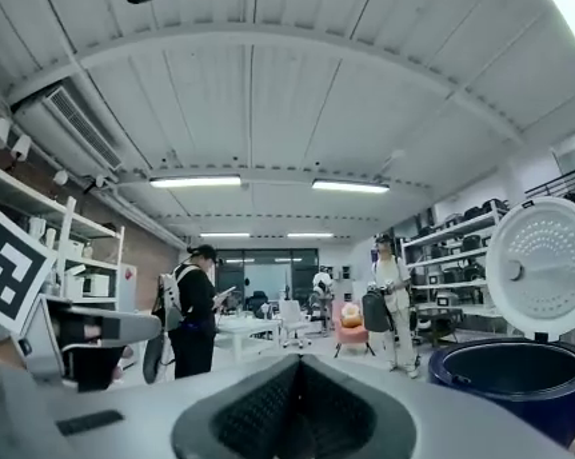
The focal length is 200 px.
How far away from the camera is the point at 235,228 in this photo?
4880 mm

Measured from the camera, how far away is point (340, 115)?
203.1 cm

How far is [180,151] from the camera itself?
2471 millimetres

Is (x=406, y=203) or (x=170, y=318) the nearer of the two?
(x=170, y=318)

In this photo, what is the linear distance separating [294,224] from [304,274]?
1237mm

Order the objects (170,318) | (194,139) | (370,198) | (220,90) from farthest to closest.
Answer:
1. (370,198)
2. (194,139)
3. (220,90)
4. (170,318)

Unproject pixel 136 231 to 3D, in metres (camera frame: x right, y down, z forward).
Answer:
(-3.169, -0.038, 3.769)

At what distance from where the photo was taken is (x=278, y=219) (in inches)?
192.71

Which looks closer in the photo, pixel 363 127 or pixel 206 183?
pixel 363 127

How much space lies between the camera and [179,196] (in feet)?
11.794

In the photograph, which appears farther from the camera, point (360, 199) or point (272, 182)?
point (360, 199)

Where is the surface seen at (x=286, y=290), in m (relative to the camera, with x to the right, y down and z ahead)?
(-0.044, 1.463, 4.720)

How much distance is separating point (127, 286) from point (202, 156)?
2125mm

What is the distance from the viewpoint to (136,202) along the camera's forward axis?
141.40 inches

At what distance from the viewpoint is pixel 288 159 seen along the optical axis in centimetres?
278.2

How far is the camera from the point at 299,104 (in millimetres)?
1923

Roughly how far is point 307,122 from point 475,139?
227.4 centimetres

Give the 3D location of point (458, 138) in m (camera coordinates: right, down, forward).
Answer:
(2.188, -1.283, 2.056)

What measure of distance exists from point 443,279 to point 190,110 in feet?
13.364

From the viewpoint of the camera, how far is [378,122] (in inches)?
81.29

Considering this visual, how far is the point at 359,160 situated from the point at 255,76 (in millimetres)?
1793

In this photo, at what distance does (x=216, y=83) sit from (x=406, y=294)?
2859 mm

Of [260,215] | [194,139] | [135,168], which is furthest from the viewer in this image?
[260,215]
